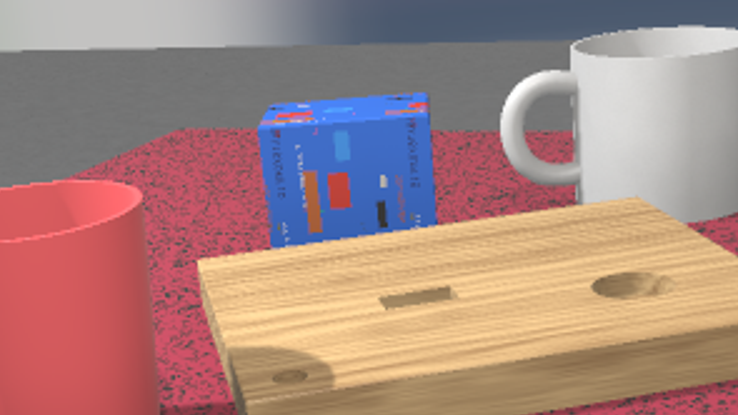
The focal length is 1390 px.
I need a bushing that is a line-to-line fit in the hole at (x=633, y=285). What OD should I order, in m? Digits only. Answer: 0.028
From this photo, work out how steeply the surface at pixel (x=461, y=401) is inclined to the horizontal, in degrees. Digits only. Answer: 90
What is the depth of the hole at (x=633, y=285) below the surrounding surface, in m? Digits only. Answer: 0.008
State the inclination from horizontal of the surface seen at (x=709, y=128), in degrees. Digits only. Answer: 90
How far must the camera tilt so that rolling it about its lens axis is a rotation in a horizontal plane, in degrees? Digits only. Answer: 75
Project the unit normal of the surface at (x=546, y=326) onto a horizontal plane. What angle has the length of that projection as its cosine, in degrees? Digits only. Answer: 90
